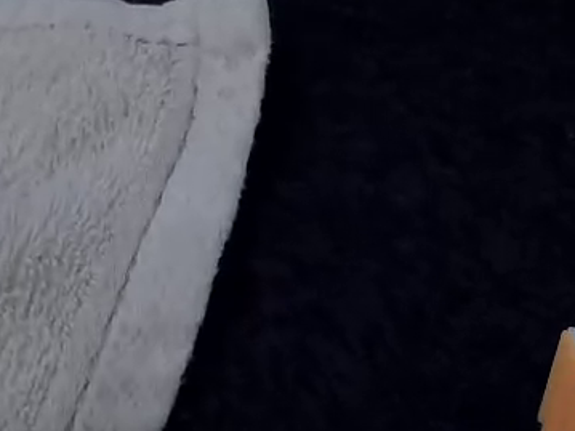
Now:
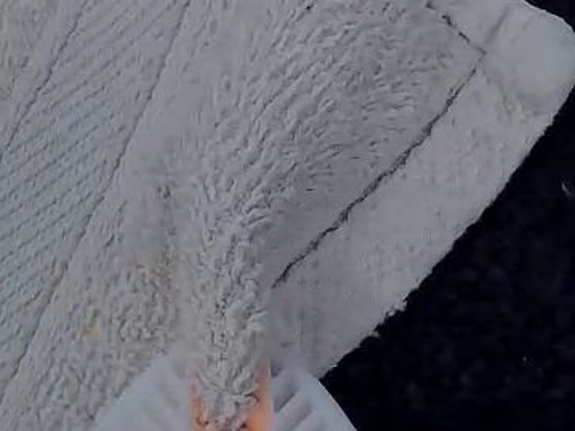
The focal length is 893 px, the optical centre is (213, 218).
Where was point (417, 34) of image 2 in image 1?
[141, 76]
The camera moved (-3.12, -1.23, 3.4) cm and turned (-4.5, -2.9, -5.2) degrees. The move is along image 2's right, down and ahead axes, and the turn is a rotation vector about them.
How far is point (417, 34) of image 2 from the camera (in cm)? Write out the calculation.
In image 1: (141, 76)
Lens distortion: too large to triangulate
Depth ≈ 12.1 cm
